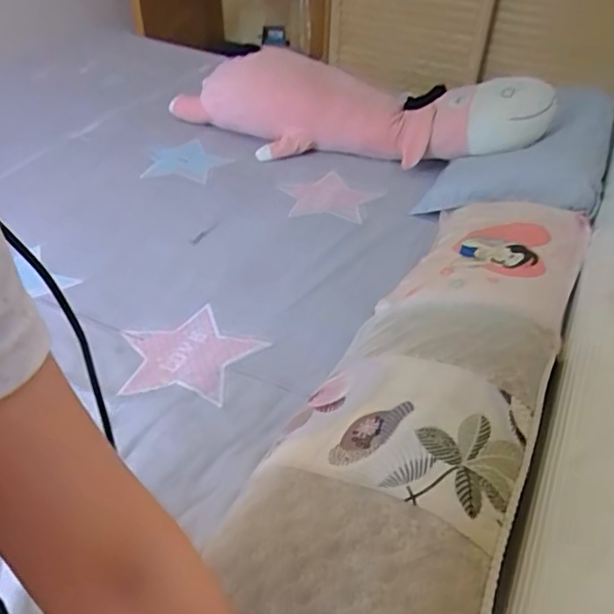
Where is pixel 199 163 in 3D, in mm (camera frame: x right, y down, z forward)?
(-275, -367, 1440)

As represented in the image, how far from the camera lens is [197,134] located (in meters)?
1.505

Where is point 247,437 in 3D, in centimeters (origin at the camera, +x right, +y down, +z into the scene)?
(-9.8, 21.5, 92.8)

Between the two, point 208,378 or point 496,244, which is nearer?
point 208,378

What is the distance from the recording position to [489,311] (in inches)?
35.00

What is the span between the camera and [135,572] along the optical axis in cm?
26.1

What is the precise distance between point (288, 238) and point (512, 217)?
490 mm

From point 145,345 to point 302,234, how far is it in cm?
46.0

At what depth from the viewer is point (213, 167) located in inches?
55.46

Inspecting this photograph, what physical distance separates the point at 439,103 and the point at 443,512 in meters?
0.917

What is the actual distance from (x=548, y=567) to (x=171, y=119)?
1393 mm

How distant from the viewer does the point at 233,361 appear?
0.991 metres

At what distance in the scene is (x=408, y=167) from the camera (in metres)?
1.427

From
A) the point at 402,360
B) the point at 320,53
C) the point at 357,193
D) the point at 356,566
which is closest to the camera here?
the point at 356,566

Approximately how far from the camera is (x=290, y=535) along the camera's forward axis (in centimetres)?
63.2

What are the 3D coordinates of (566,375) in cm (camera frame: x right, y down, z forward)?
(39.6, 10.5, 86.1)

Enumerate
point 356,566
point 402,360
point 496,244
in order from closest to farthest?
point 356,566
point 402,360
point 496,244

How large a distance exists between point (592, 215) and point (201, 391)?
854 mm

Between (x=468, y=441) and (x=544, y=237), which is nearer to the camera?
(x=468, y=441)

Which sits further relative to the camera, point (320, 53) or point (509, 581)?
point (320, 53)

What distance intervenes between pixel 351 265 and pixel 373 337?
0.347m

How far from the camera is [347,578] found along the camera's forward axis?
22.80 inches

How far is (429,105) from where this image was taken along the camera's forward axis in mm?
1261
